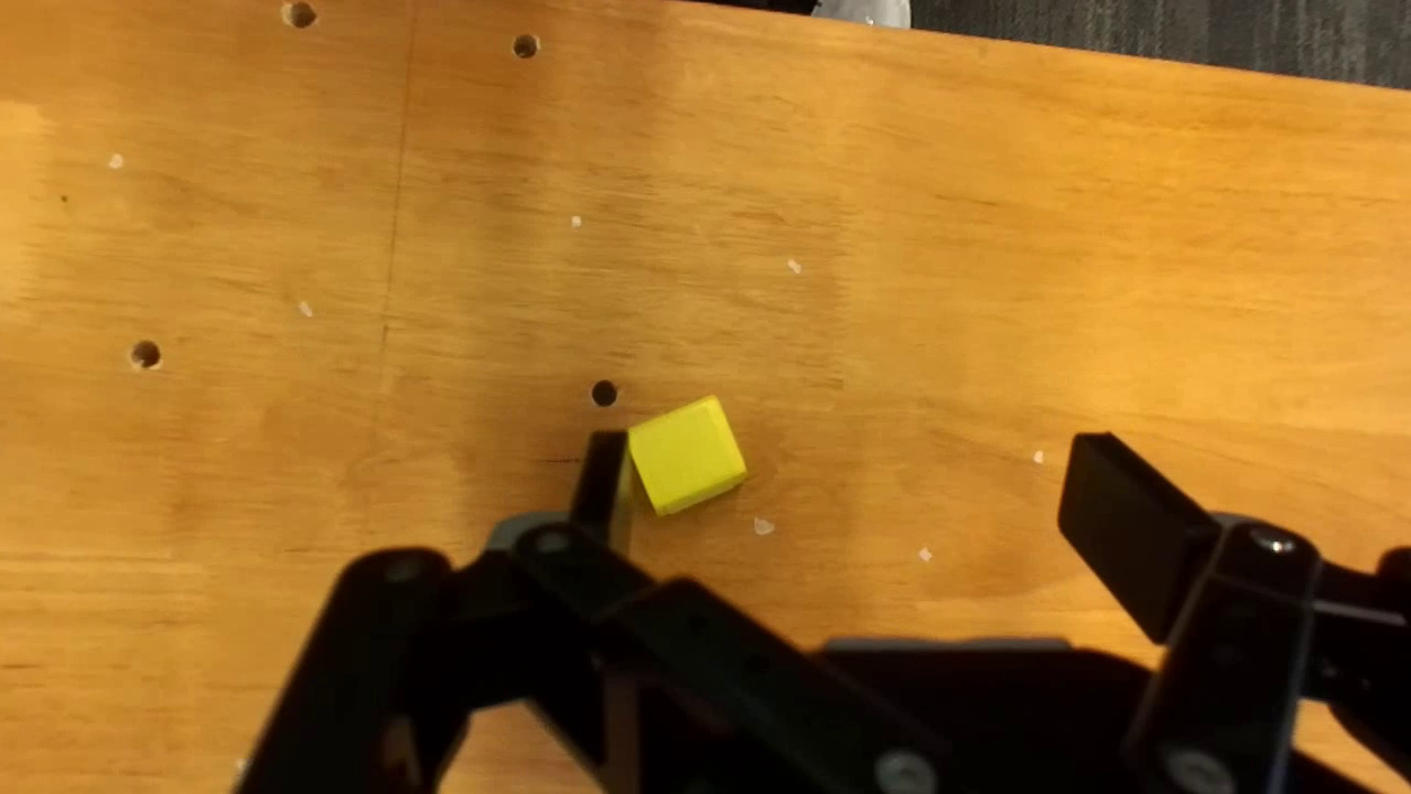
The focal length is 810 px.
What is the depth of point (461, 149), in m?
0.30
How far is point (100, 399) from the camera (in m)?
0.28
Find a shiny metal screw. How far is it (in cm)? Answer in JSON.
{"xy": [1272, 540], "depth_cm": 11.7}
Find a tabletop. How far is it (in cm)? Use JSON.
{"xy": [958, 364], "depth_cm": 31.2}
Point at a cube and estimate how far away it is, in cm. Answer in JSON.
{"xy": [685, 457], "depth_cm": 27.0}
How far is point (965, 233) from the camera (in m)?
0.32
